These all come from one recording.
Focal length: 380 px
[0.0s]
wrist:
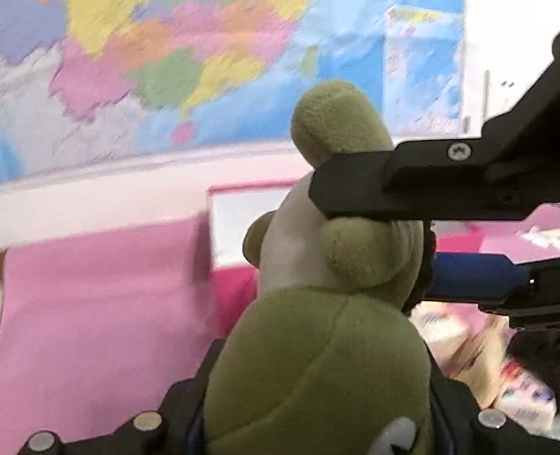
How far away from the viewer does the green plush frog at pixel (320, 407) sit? 0.066 m
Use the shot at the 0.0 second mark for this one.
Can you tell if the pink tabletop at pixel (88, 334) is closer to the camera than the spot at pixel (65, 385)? no
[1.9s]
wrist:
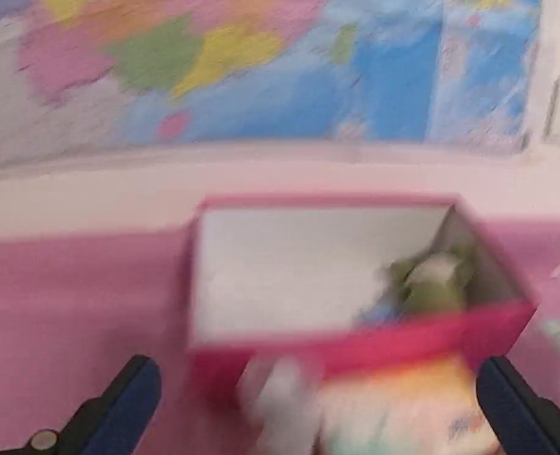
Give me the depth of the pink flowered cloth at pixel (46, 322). 0.360 m
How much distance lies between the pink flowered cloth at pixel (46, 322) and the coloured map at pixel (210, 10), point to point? 0.369 m
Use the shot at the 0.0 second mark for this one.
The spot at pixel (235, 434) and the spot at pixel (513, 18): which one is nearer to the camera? the spot at pixel (235, 434)
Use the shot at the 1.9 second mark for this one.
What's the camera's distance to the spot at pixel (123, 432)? 0.078 m
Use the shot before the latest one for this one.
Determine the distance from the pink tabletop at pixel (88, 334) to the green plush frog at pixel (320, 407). 0.399 m
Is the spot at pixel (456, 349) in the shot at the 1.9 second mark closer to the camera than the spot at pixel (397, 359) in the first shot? no
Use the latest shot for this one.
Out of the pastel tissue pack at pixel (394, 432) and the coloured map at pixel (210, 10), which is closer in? the pastel tissue pack
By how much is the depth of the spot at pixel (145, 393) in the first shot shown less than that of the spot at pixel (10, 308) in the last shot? 0.070 m
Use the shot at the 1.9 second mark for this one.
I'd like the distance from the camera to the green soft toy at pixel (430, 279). 0.345 m
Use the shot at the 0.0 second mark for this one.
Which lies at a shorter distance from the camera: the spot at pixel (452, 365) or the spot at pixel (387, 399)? the spot at pixel (387, 399)
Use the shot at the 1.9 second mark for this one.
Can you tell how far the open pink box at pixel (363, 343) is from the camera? 0.239 m
